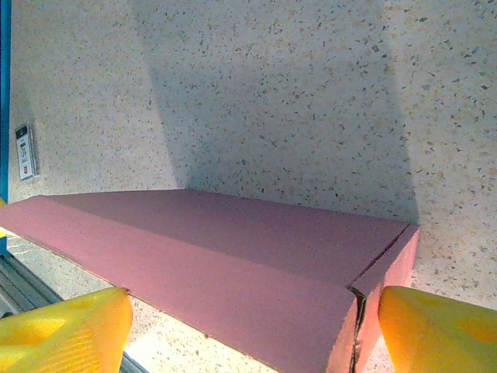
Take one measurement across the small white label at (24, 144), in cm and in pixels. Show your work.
Physical span ≈ 8.6 cm
Endpoints: (23, 125), (28, 178)
Span in pixels = √((28 − 23)² + (178 − 125)²) = 53 px
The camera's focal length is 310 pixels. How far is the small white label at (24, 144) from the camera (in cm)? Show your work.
Depth = focal length × physical span / span in pixels = 310 × 8.6 / 53 = 50.3 cm
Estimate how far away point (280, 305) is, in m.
0.083
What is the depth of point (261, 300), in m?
0.085
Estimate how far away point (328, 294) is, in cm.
8.6
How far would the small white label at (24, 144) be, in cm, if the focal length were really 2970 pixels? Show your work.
Depth = focal length × physical span / span in pixels = 2970 × 8.6 / 53 = 481.9 cm
